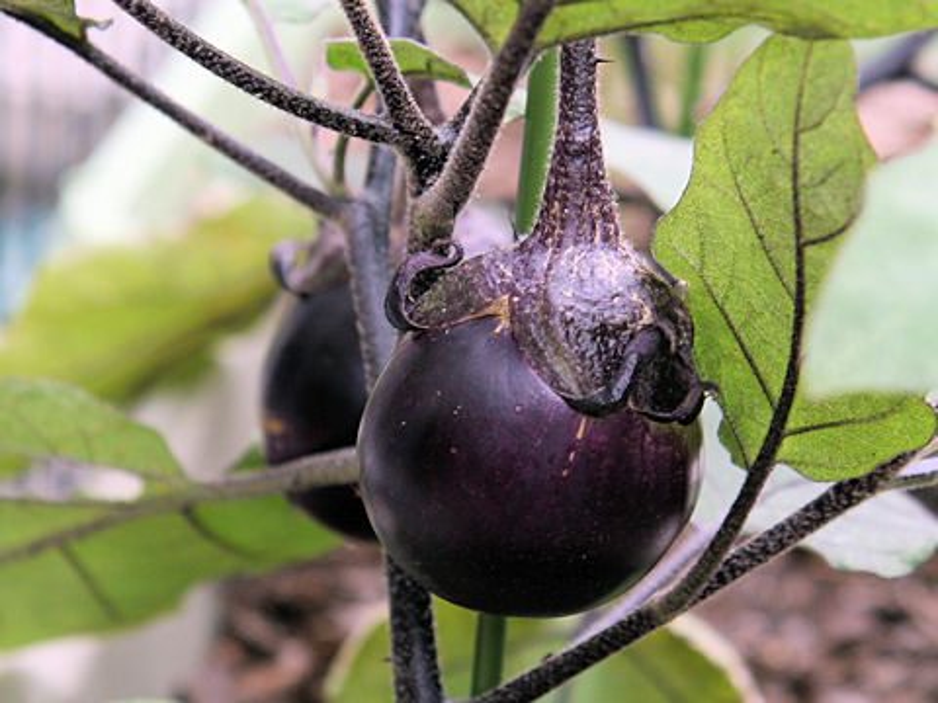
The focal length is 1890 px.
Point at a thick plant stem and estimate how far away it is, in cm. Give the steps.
Pixel: (194, 124)
Edges: (18, 18), (339, 213)
Size in the image = √((339 − 18)² + (213 − 18)²) = 376 px
True size ≈ 10.3 cm
Distance = focal length × true size ÷ size in the image = 1890 × 10.3 ÷ 376 = 51.8 cm
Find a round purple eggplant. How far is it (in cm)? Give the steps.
Pixel: (514, 477)
Edges: (366, 411), (667, 547)
Size in the image = √((667 − 366)² + (547 − 411)²) = 330 px
True size ≈ 7.7 cm
Distance = focal length × true size ÷ size in the image = 1890 × 7.7 ÷ 330 = 44.1 cm
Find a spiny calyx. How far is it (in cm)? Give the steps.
Pixel: (571, 282)
Edges: (563, 47), (653, 418)
Size in the image = √((653 − 563)² + (418 − 47)²) = 382 px
True size ≈ 9.1 cm
Distance = focal length × true size ÷ size in the image = 1890 × 9.1 ÷ 382 = 45.0 cm
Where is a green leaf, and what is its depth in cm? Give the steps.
Pixel: (405, 59)
Edges: (327, 51), (464, 71)
Size in the image = √((464 − 327)² + (71 − 51)²) = 138 px
True size ≈ 3.6 cm
Distance = focal length × true size ÷ size in the image = 1890 × 3.6 ÷ 138 = 49.3 cm
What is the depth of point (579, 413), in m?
0.44
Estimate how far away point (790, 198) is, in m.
0.42
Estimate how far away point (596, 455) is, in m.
0.44
